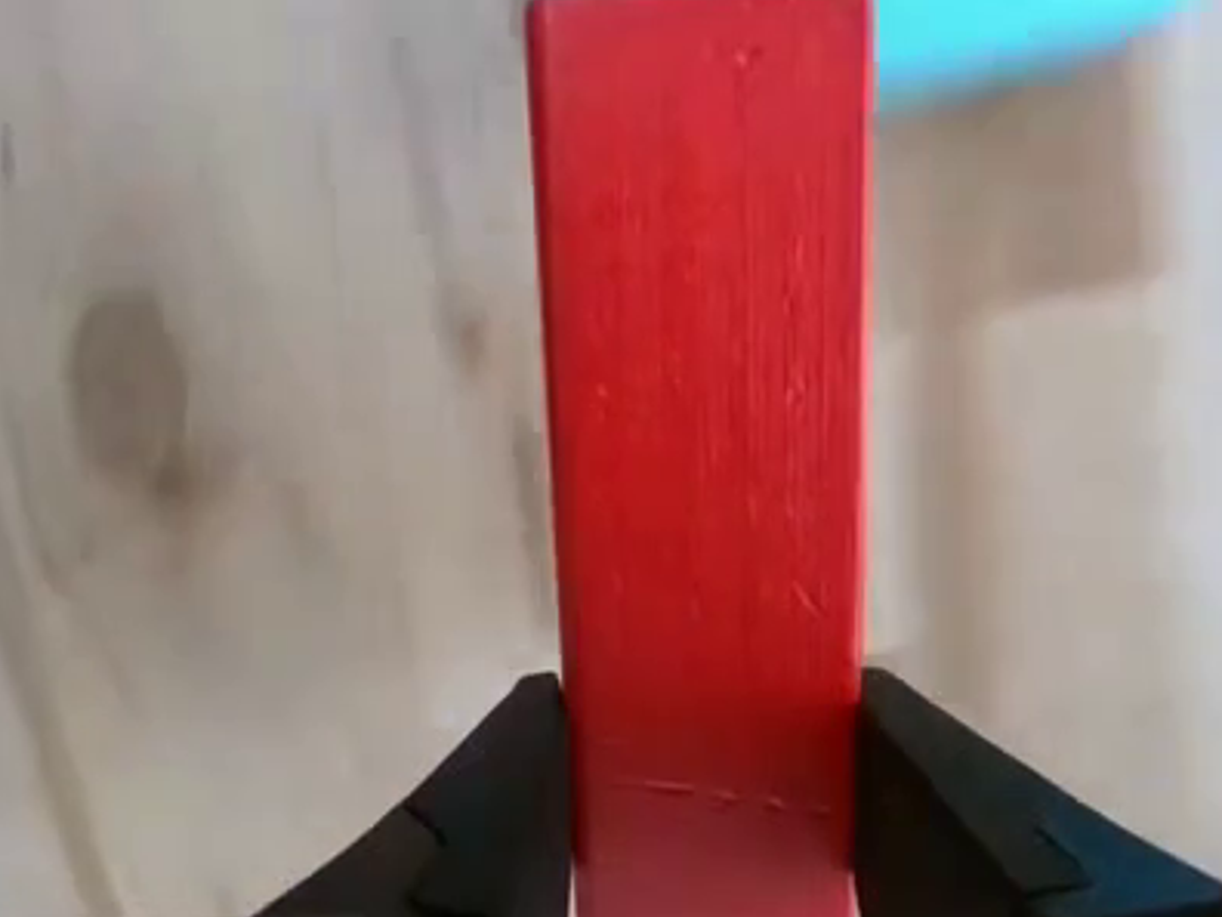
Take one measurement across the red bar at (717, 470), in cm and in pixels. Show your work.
True span ≈ 2.6 cm
Edge pixels: (553, 470), (865, 470)
Apparent span = 865 - 553 = 312 px
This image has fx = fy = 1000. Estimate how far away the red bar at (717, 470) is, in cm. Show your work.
Distance = focal length * true span / apparent span = 1000 * 2.6 / 312 = 8.3 cm
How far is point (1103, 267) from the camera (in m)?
0.149
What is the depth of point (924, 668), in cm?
16.0
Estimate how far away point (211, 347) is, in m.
0.144
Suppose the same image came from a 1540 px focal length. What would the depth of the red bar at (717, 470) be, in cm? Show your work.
Distance = focal length * true span / apparent span = 1540 * 2.6 / 312 = 12.8 cm
